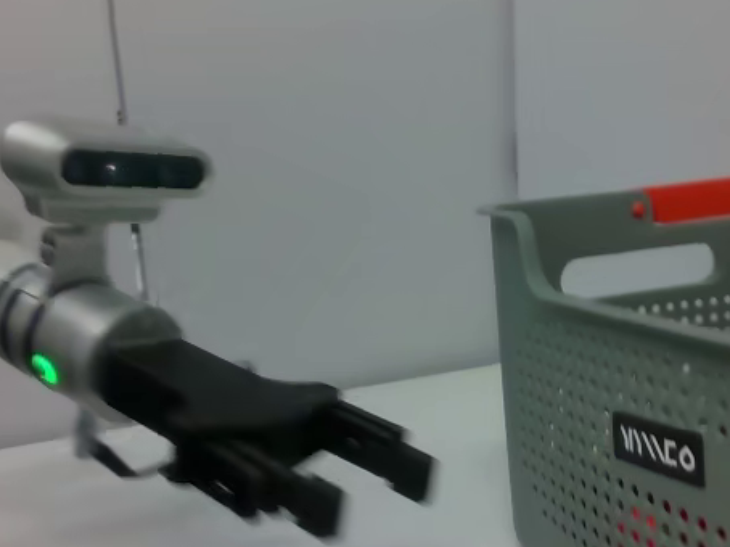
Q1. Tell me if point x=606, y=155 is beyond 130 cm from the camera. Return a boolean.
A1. False

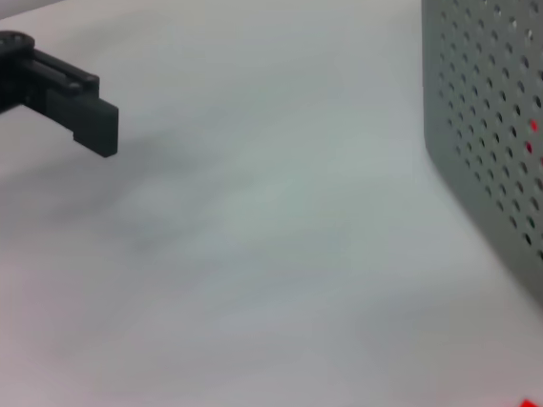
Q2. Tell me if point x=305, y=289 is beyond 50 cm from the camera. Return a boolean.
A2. False

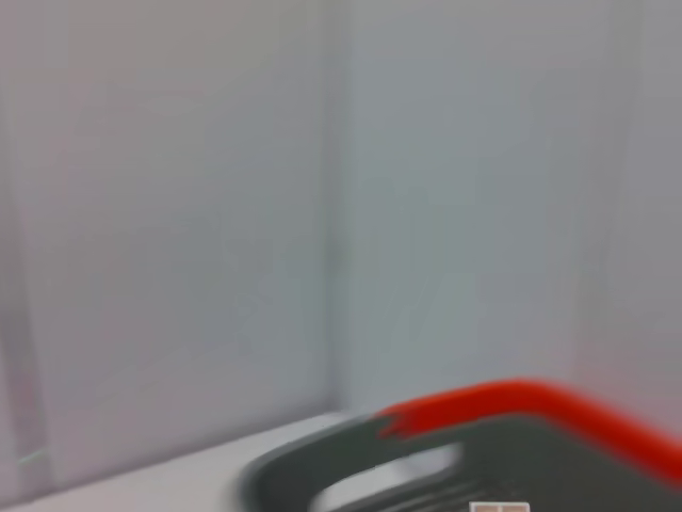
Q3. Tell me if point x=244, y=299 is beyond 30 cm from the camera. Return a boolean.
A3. True

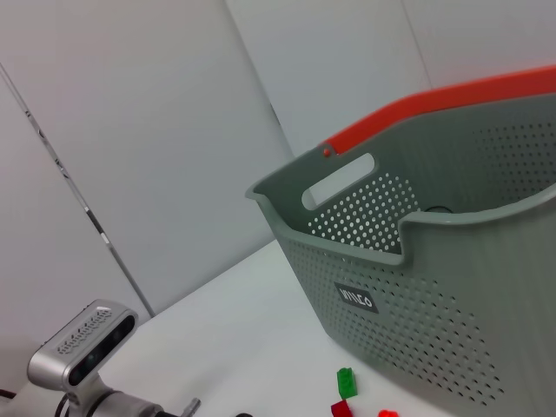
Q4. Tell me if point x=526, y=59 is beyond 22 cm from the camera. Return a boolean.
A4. True

